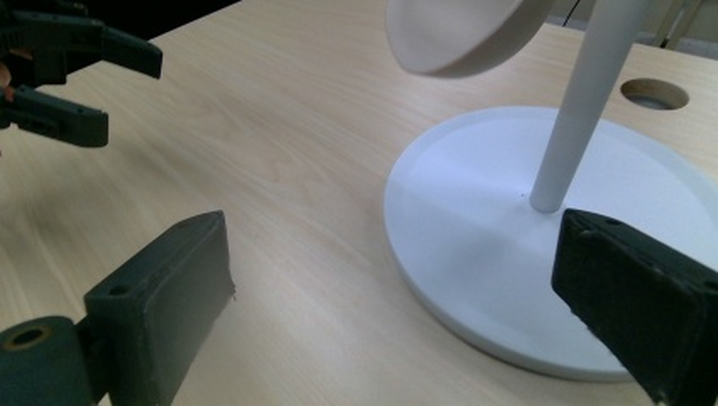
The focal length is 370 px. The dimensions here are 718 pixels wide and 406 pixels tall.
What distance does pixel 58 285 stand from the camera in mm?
245

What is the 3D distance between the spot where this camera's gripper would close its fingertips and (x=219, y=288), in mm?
51

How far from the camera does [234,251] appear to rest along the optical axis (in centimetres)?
24.9

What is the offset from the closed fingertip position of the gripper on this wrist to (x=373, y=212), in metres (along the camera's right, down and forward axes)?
(0.002, 0.000, 0.147)

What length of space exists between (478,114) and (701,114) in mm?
176

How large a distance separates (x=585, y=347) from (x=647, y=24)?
4.753 feet

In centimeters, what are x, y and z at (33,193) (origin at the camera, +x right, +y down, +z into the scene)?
(-27.8, -0.7, 31.3)

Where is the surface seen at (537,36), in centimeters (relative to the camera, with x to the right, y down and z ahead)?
(19.6, -18.2, 40.0)

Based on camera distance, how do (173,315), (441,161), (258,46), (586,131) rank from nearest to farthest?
(173,315) < (586,131) < (441,161) < (258,46)

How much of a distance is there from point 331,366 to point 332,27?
41.7 cm

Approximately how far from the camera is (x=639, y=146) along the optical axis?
25.8 centimetres

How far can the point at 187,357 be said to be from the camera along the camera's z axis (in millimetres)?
73

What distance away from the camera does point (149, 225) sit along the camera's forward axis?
27.2cm

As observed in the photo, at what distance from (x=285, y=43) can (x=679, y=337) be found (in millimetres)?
475

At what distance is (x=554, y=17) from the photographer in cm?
130.0

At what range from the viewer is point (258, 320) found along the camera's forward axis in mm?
213

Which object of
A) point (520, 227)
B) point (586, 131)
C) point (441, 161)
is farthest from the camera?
point (441, 161)

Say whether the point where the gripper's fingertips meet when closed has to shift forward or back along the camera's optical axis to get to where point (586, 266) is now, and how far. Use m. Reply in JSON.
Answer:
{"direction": "back", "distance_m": 0.030}

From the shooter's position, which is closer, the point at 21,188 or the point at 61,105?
the point at 61,105

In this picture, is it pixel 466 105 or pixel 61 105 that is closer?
pixel 61 105

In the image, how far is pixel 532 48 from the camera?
15.17 inches

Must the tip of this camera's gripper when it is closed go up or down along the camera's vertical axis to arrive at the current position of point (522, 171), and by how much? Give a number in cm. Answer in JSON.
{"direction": "up", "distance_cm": 2.8}

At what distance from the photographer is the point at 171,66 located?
0.45m

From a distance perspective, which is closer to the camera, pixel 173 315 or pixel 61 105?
pixel 173 315

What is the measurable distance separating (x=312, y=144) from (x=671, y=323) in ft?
0.91

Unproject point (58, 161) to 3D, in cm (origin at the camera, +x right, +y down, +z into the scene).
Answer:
(-28.0, -3.8, 34.1)

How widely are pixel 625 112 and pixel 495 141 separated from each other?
0.12 meters
